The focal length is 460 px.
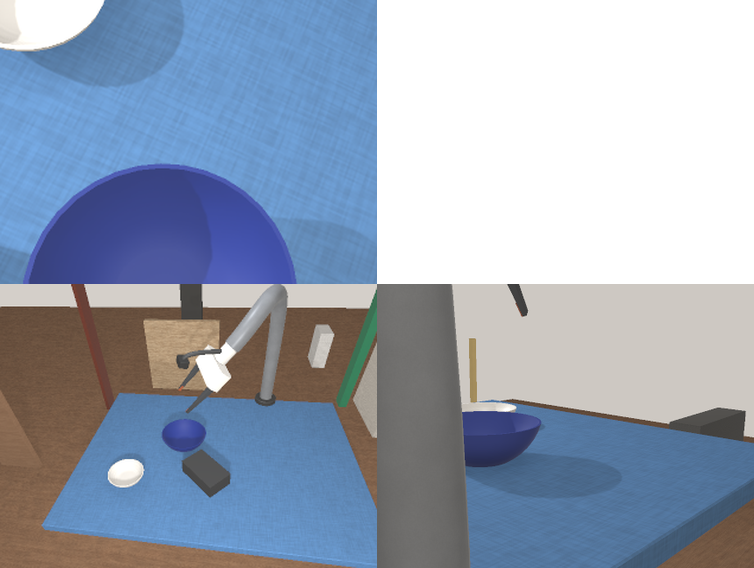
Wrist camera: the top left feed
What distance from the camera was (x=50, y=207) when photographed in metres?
0.332

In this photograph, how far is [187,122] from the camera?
0.364 metres

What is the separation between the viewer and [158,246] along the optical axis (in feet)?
1.067

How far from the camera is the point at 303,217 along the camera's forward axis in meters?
0.347

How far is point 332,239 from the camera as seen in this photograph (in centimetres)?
34.4

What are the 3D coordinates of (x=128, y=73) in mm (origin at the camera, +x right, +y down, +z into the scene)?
(-45, -52, 373)

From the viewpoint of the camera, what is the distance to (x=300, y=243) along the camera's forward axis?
34.0 cm

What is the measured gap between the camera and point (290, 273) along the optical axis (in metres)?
0.278

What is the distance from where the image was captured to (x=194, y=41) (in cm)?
38.8

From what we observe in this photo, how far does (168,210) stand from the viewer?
0.320 metres

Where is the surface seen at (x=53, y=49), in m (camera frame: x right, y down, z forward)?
(-0.102, -0.069, 0.373)
